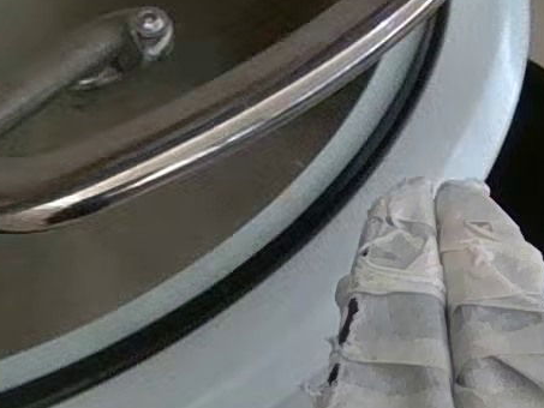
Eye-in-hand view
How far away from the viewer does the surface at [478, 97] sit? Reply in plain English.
The surface at [478, 97] appears at a camera distance of 7 inches.
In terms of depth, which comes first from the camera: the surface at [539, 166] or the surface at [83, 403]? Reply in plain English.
Comparing the surface at [539, 166] with the surface at [83, 403], the nearer to the camera is the surface at [83, 403].
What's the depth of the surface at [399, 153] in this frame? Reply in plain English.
The distance from the camera to the surface at [399, 153] comes out to 7 inches.
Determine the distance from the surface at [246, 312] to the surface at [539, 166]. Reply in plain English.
The distance of the surface at [246, 312] from the surface at [539, 166] is about 8 inches.
